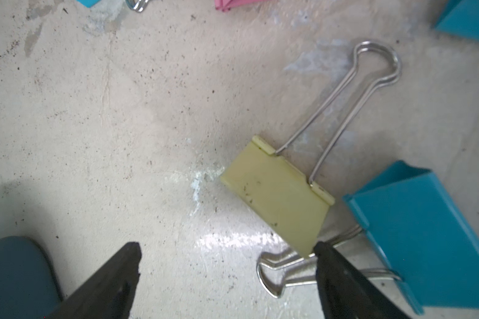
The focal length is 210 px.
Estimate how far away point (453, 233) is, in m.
0.07
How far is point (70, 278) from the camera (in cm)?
18.9
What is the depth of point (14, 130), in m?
0.20
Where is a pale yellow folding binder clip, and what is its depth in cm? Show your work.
Position in the image: (284, 197)
Edges: (262, 218), (398, 57)
Apparent size = sqrt((398 - 262)^2 + (218 - 57)^2) = 211 px
True size ≈ 9.3 cm
Distance = focal length * true size / apparent size = 210 * 9.3 / 211 = 9.3 cm
